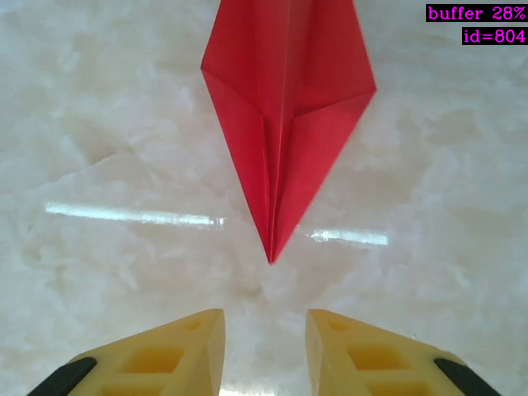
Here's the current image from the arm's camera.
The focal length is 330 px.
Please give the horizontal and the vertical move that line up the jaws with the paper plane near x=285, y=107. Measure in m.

0.012 right; 0.038 up

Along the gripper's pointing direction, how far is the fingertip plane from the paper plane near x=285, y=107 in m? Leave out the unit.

0.133

